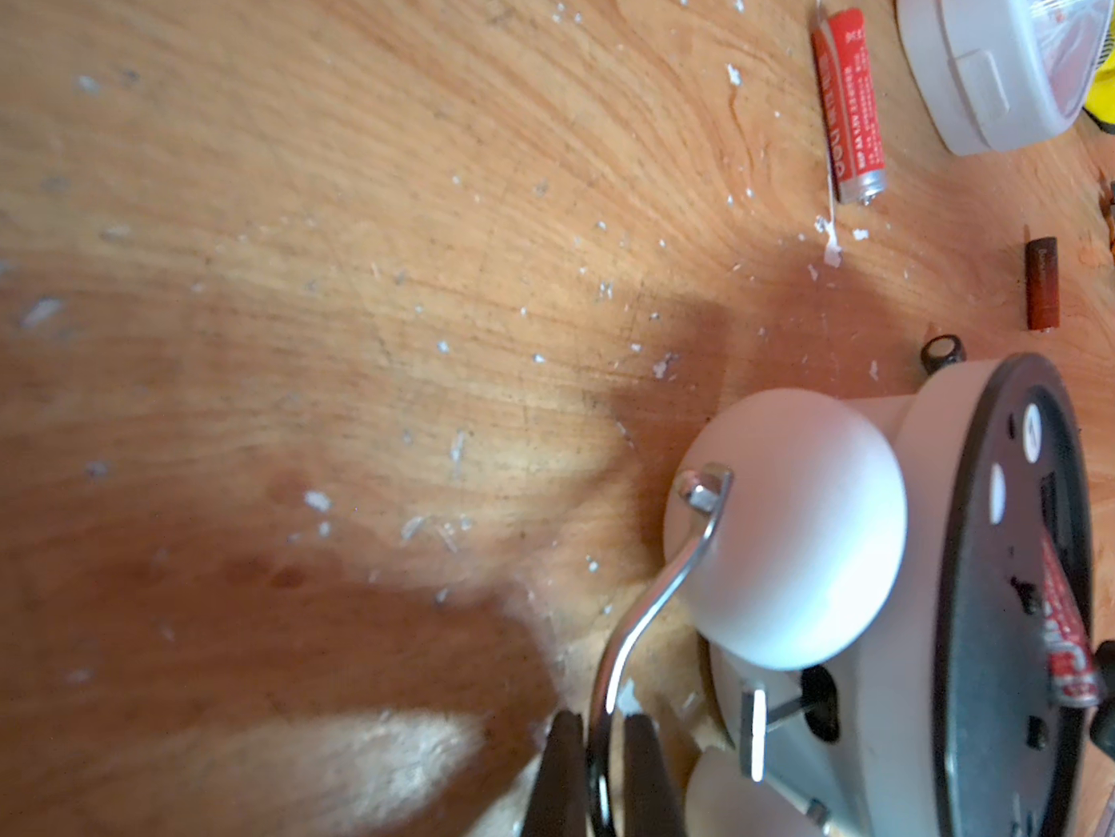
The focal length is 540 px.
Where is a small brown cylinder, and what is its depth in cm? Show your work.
Position in the image: (1045, 247)
Opposite edges: (1040, 238), (1044, 329)
Span in pixels = sqrt((1044 - 1040)^2 + (329 - 238)^2) = 91 px
Actual span: about 4.8 cm
Depth = focal length * actual span / span in pixels = 540 * 4.8 / 91 = 28.5 cm
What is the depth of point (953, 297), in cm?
23.4
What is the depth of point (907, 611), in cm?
8.7
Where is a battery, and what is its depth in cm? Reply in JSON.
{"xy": [858, 161], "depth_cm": 16.2}
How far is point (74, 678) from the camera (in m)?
0.060
